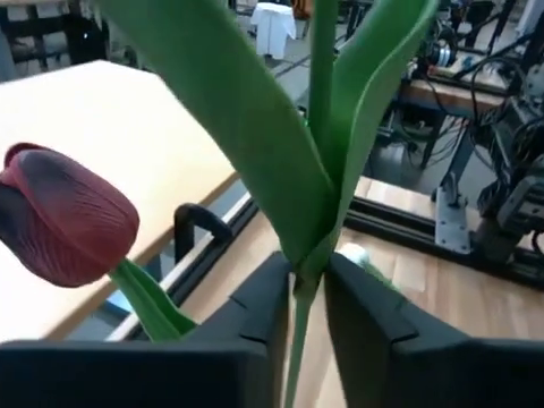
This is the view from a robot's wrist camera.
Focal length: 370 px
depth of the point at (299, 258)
10cm

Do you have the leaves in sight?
yes

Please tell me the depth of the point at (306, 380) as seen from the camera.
38cm

